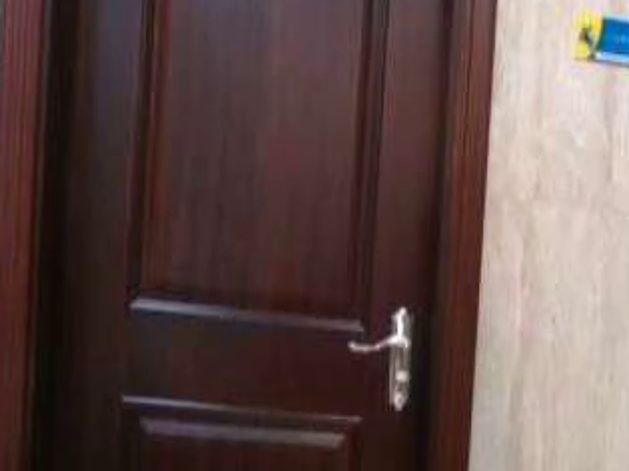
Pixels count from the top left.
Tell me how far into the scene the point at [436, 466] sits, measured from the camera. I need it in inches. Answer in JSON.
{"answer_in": 44}
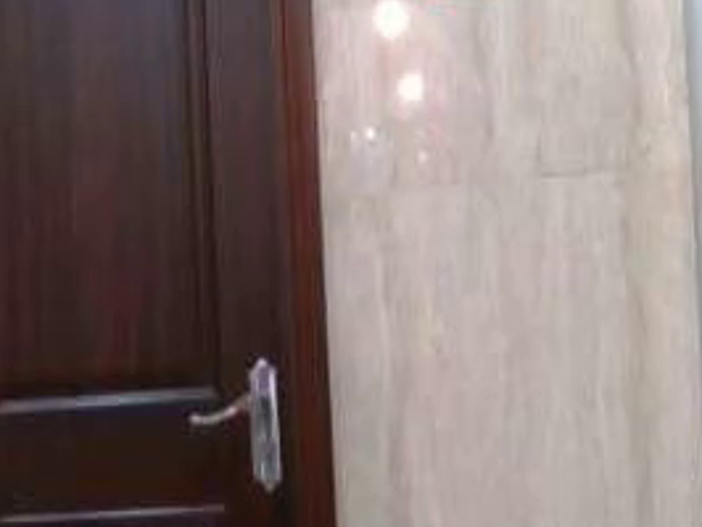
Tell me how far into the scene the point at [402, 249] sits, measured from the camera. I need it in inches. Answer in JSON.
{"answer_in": 48}
